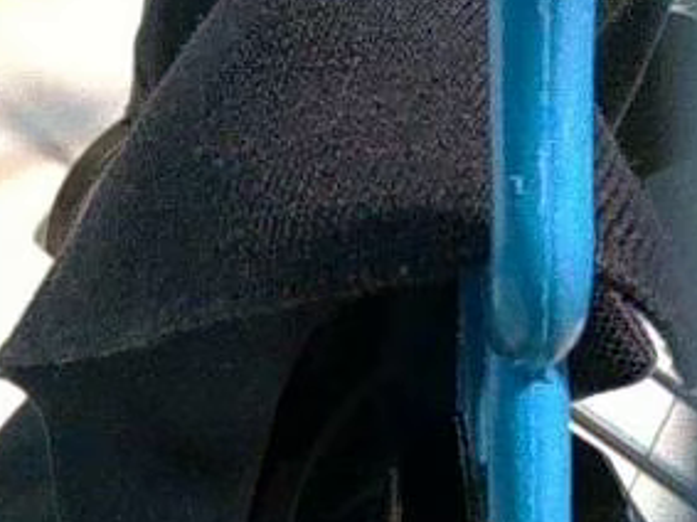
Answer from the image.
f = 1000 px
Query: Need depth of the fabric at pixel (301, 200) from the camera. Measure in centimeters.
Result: 7.7 cm from the camera.
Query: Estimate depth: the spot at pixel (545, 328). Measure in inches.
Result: Looks like 2.5 in.
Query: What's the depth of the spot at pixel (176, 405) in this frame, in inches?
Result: Roughly 4.4 in.
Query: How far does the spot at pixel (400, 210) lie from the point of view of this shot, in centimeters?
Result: 7.1 cm from the camera.
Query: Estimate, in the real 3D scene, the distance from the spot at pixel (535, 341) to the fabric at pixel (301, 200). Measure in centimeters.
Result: They're about 2.2 cm apart.
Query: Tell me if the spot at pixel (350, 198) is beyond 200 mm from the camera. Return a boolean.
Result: false
